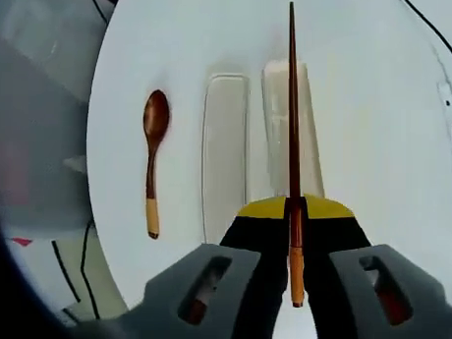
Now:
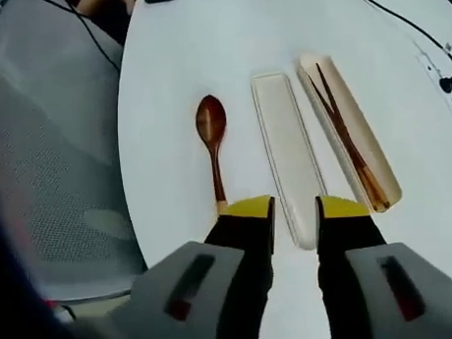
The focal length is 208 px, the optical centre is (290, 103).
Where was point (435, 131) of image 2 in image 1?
[420, 188]
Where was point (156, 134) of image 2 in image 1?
[114, 116]
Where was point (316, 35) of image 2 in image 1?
[310, 30]
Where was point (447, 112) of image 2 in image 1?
[449, 167]
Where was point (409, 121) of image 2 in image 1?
[389, 170]
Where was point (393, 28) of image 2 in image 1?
[420, 37]
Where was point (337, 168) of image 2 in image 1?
hidden
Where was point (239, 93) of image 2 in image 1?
[191, 91]
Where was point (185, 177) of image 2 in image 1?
[128, 165]
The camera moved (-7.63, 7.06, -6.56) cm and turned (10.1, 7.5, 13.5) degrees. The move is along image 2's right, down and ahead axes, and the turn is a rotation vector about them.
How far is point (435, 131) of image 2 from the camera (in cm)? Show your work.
Same point in image 1: (420, 188)
Lens distortion: too large to triangulate
Depth by eye ≈ 30.4 cm
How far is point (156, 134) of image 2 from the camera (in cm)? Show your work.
Same point in image 1: (114, 116)
Lens distortion: too large to triangulate
Depth by eye ≈ 23.2 cm
